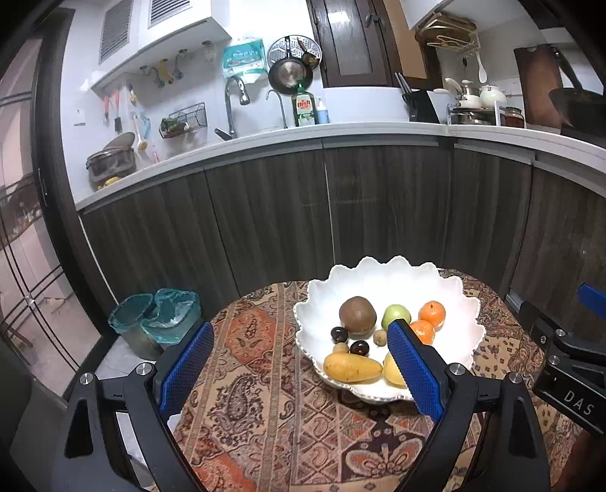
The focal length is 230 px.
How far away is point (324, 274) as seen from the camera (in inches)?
34.25

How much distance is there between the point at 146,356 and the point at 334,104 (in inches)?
63.68

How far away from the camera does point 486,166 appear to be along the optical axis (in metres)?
0.44

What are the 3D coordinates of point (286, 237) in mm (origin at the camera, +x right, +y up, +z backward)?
(-49, 67, -807)

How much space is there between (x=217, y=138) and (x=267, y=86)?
1.337 ft

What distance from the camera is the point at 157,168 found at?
26.61 inches

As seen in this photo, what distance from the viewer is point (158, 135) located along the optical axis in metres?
1.11

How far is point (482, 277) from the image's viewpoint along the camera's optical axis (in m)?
0.54

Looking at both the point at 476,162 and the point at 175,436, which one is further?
the point at 476,162

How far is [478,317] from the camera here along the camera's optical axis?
319 millimetres

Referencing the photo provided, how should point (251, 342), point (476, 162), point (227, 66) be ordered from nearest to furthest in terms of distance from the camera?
point (251, 342), point (476, 162), point (227, 66)

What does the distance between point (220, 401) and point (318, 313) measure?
20.4 cm

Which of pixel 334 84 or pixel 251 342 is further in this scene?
pixel 334 84

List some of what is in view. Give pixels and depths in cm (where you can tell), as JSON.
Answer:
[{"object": "white counter", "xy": [265, 140], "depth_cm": 63.6}, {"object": "white scalloped bowl", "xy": [447, 288], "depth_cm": 33.6}, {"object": "yellow mango", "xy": [352, 367], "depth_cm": 24.7}, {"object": "brown kiwi", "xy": [357, 315], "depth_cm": 32.8}, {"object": "green apple", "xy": [396, 315]}, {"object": "patterned cloth", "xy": [265, 379], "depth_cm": 30.0}]

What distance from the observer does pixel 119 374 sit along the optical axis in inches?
32.18

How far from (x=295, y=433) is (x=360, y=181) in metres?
0.69

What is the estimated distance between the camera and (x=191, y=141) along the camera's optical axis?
1147 mm

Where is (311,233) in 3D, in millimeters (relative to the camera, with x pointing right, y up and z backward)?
(39, 81, -794)
